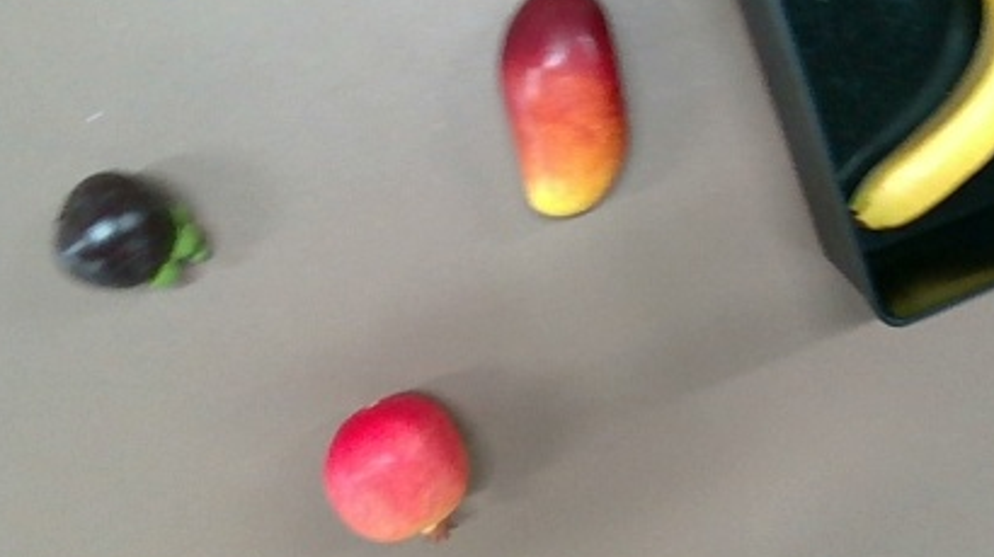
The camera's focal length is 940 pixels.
Question: Reading across the image the way English is read, which one comes later, the uniformly red pomegranate near [393, 475] or the small dark purple fruit near [124, 238]?
Answer: the uniformly red pomegranate

Question: To slide the small dark purple fruit near [124, 238] toward the uniformly red pomegranate near [393, 475], which way do I push it, right or left, from the camera's view?
Answer: right

